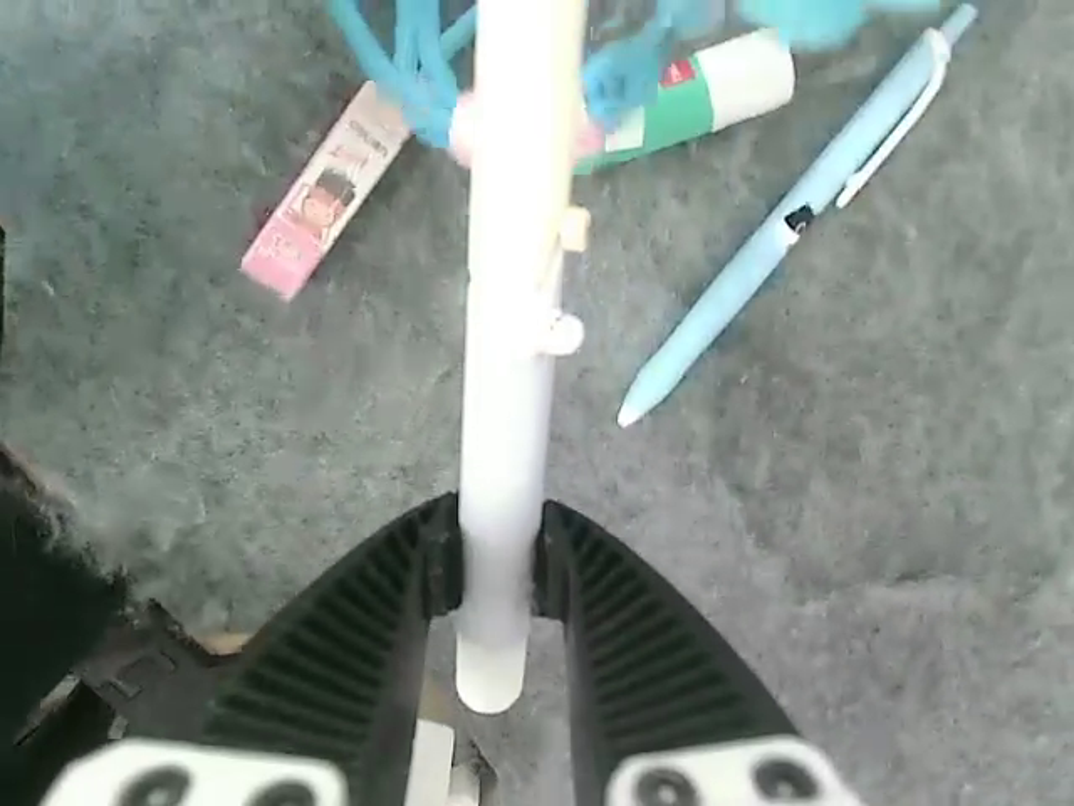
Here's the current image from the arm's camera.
Query: Seen from the wrist camera, is moving the pink eraser at column 344, row 168 toward the green-and-white glue stick at column 735, row 79 a move to the right or to the left?
Result: right
Query: in the image, relative to the light blue pen at column 896, row 104, is the pink eraser at column 344, row 168 left or right?
Result: left
